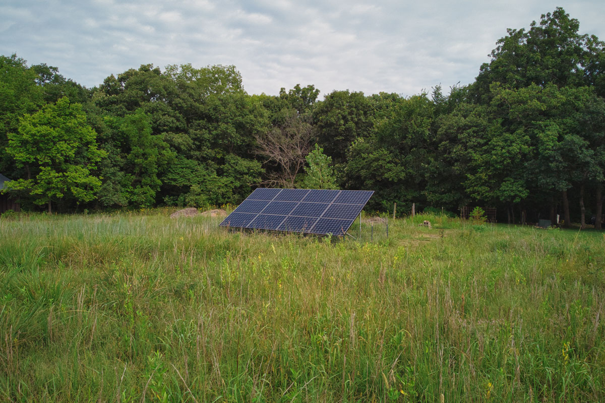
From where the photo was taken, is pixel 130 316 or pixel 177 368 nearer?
pixel 177 368

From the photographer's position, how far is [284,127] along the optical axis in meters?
26.7

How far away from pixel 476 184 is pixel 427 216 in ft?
15.8

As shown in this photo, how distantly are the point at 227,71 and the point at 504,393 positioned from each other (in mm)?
39228

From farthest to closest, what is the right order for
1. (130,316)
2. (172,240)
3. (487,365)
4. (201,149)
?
(201,149)
(172,240)
(130,316)
(487,365)

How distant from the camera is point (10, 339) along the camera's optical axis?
8.25 ft

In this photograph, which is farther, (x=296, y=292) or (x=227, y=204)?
(x=227, y=204)

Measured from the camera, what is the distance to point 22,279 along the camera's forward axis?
393 cm

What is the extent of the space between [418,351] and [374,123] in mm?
22617

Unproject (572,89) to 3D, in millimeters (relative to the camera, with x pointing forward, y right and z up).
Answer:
(16906, 13540, 5615)

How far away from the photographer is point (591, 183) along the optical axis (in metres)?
16.8

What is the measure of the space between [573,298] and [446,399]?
2.88 meters

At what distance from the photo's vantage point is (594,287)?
429 cm

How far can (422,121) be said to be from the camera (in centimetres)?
2192

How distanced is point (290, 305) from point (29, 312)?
7.98 ft

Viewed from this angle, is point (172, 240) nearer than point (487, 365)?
No

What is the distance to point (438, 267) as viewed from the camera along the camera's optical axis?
5.40 metres

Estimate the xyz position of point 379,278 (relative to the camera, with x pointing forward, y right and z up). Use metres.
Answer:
(4.24, 0.96, -0.96)

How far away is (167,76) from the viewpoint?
25.1 m

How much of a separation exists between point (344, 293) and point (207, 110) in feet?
76.4

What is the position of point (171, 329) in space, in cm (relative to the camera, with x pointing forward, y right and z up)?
(279, -108, -106)

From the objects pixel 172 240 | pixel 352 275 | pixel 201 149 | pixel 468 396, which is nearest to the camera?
pixel 468 396

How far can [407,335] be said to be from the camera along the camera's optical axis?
9.66 ft
